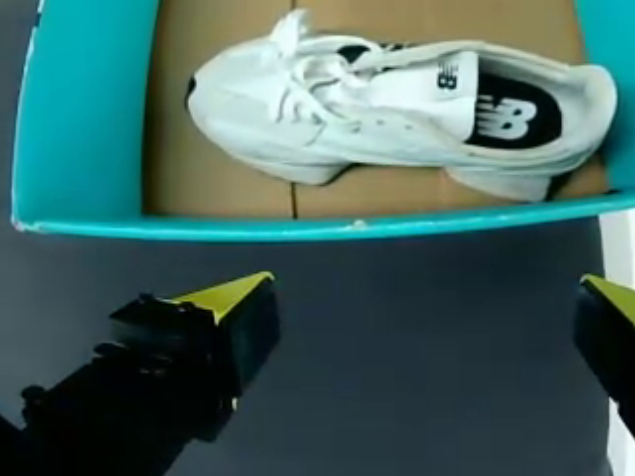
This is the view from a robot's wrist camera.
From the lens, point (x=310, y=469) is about 0.342 m away.
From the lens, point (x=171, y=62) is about 0.341 m away.
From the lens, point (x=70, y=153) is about 0.253 m away.
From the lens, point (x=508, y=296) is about 0.305 m away.
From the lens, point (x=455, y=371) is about 0.316 m away.
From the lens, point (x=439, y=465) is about 0.323 m away.
